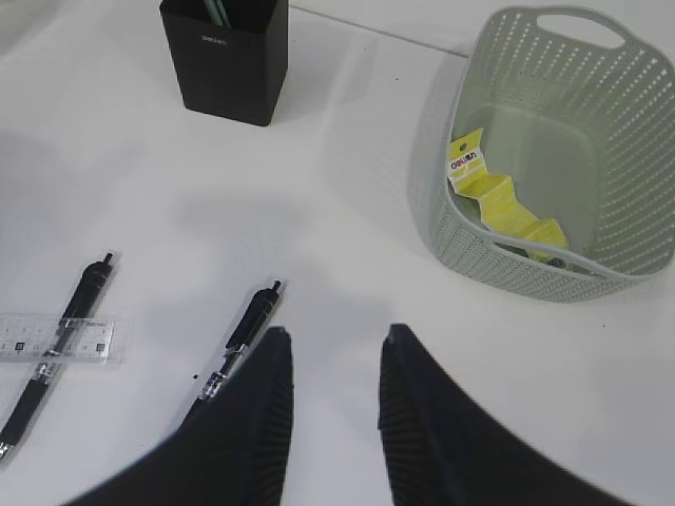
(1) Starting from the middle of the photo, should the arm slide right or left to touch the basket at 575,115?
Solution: Right
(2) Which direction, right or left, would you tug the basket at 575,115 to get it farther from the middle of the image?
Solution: Right
